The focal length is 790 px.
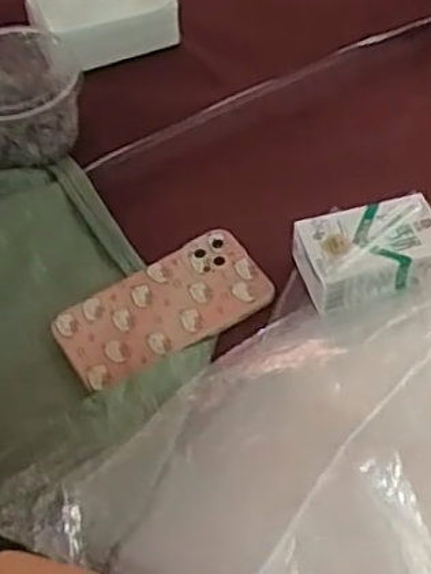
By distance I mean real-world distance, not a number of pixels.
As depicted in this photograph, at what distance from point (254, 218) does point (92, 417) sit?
24.3 cm

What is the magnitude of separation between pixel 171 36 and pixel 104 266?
26.4 cm

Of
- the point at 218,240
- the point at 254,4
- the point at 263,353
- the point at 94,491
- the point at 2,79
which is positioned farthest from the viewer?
the point at 254,4

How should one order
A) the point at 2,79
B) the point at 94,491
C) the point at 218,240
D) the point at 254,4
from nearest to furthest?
the point at 94,491
the point at 218,240
the point at 2,79
the point at 254,4

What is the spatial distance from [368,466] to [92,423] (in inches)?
7.16

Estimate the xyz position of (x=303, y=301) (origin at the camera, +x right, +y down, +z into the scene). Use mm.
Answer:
(68, 11, 610)

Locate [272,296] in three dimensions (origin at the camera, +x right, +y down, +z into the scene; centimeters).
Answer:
(4.3, 0.7, 60.7)

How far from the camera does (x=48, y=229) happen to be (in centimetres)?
64.3

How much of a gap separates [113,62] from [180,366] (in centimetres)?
34.4

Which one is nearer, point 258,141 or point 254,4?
point 258,141

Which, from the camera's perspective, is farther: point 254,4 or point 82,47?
point 254,4

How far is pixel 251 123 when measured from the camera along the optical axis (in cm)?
66.9

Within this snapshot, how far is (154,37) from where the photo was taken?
2.478 feet

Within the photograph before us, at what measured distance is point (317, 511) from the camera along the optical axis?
47.7cm

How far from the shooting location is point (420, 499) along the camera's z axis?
48.5cm

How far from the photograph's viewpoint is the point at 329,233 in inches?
23.41

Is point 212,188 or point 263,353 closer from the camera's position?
point 263,353

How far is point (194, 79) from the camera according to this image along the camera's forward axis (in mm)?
791

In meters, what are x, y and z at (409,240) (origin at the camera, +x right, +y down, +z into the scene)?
(0.147, -0.035, 0.594)

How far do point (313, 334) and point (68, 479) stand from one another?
193 millimetres

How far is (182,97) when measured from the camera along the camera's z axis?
0.77m

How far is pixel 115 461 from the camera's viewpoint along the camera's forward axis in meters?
0.52

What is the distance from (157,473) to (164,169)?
0.891ft
